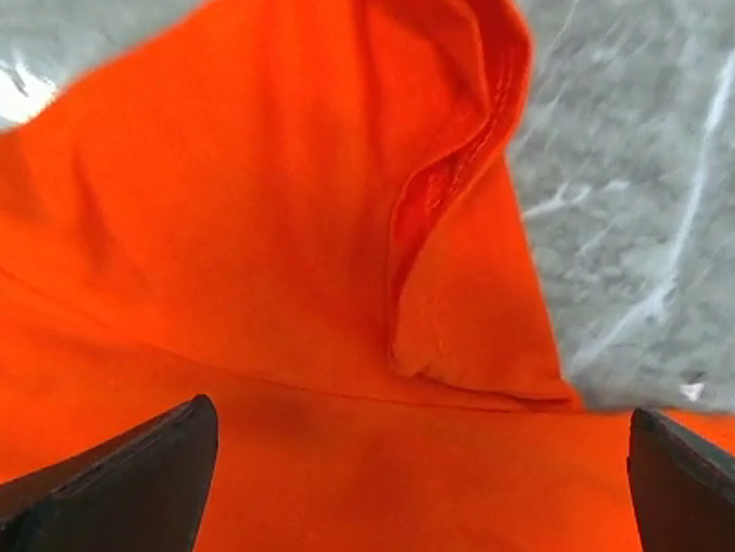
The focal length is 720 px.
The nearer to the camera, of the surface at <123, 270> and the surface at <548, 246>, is the surface at <123, 270>.
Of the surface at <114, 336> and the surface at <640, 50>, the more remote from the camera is the surface at <640, 50>.
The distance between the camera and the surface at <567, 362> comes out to twenty-five centimetres.
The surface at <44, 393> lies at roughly twenty-one centimetres from the camera.
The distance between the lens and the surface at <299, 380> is twenty-three centimetres.
